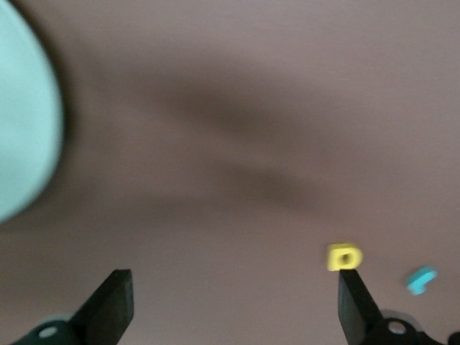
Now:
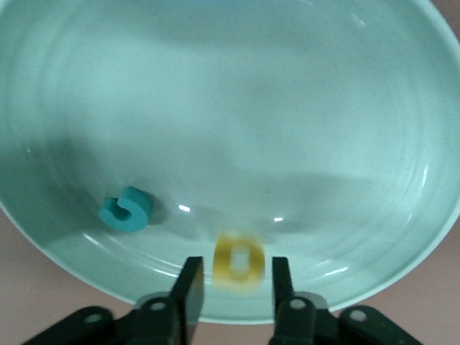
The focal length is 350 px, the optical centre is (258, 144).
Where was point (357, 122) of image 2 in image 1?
[7, 80]
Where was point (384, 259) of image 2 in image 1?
[25, 185]
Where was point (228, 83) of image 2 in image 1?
out of view
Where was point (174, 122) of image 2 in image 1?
out of view
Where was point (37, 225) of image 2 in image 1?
out of view
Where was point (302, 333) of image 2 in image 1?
on the gripper
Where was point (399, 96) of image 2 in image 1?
[26, 64]
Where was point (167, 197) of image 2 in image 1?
out of view
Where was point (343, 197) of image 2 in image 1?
[6, 137]
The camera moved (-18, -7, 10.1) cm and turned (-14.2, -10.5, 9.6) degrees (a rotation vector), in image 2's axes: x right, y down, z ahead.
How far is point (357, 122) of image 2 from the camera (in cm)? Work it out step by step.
Same point in image 1: (7, 80)
Lens distortion: small
Corrected for the turn = (7, 80) rotated by (14.2, 10.5, -9.6) degrees = (69, 34)
Shift in x = 69 - 357 = -288 px
Pixels from centre = 69 - 258 = -189 px
Depth = (focal length * move right - pixels from centre * move ahead) / shift = (350 * (-18) - (-189) * 10.1) / (-288) = (-6300 - (-1908.9)) / (-288) = -4391.1 / (-288) = 15.2 cm
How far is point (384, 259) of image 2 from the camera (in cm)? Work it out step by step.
Same point in image 1: (25, 185)
Lens distortion: small
Corrected for the turn = (25, 185) rotated by (14.2, 10.5, -9.6) degrees = (112, 128)
Shift in x = 112 - 384 = -272 px
Pixels from centre = 112 - 258 = -146 px
Depth = (focal length * move right - pixels from centre * move ahead) / shift = (350 * (-18) - (-146) * 10.1) / (-272) = (-6300 - (-1474.6)) / (-272) = -4825.4 / (-272) = 17.7 cm
